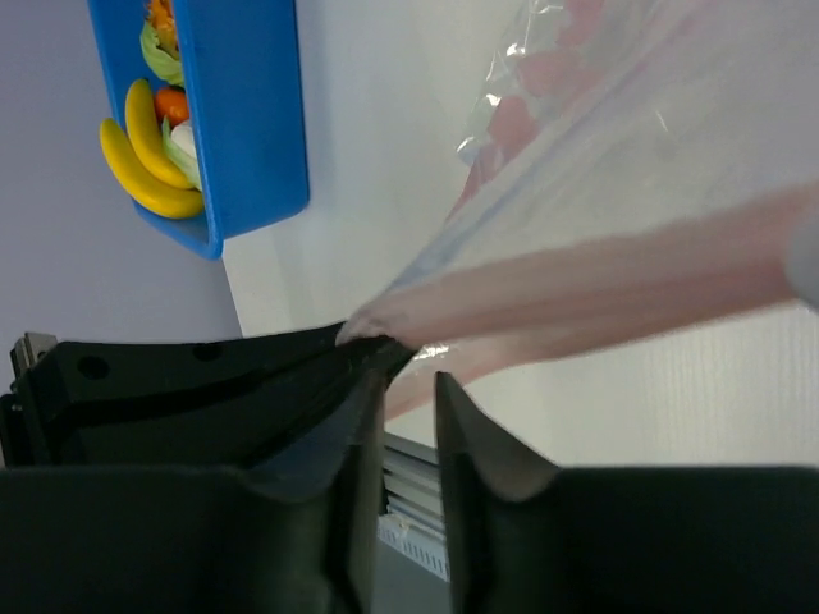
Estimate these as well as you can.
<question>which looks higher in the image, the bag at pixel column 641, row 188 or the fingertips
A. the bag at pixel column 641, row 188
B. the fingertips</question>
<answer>A</answer>
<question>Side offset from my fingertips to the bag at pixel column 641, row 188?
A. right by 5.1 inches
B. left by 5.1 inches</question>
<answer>A</answer>
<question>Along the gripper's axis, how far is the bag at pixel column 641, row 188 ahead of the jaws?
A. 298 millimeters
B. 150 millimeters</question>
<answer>B</answer>
